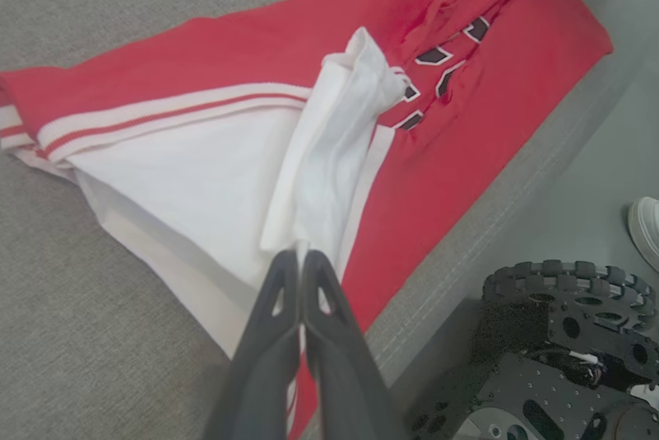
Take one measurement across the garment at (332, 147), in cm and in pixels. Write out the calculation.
Real size ≈ 18.2 cm
Edges: (287, 0), (382, 307)
Size in the image = √((382 − 287)² + (307 − 0)²) = 321 px
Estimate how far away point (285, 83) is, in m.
0.193
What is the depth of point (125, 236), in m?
0.165
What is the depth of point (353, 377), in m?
0.069
